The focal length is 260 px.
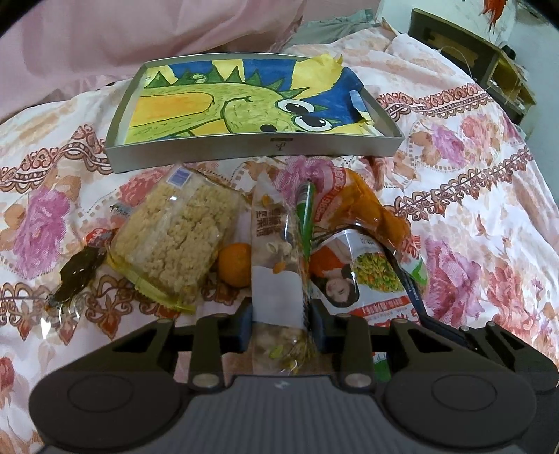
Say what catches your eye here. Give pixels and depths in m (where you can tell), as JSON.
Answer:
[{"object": "orange pouch", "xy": [363, 213], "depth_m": 0.228}, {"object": "dark wooden cabinet", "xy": [471, 56]}, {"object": "grey tray", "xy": [252, 148], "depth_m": 0.255}, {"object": "green stick", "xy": [305, 213], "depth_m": 0.217}, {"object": "dark wrapped sweet", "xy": [79, 272], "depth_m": 0.158}, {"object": "rice-crisp pack", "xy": [174, 238], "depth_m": 0.178}]

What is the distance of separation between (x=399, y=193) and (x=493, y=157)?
323 millimetres

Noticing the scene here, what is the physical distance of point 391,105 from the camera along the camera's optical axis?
0.357 m

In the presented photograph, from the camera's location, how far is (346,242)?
0.221 m

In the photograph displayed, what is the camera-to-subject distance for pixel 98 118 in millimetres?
232

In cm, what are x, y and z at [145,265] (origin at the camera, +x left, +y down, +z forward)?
(9.6, 1.6, 16.4)

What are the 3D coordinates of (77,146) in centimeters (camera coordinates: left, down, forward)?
(21.9, -10.2, 19.7)

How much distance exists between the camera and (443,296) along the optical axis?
0.221 m

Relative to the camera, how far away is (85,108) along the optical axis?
0.244 meters

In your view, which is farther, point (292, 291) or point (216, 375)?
point (292, 291)

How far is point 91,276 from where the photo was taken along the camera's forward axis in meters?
0.162

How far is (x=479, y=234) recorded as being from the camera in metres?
0.298

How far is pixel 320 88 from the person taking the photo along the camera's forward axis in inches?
15.28

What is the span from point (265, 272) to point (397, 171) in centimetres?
27.5

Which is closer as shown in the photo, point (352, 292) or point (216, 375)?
point (216, 375)

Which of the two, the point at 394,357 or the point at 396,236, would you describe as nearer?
the point at 394,357

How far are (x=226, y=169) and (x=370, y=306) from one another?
188 millimetres
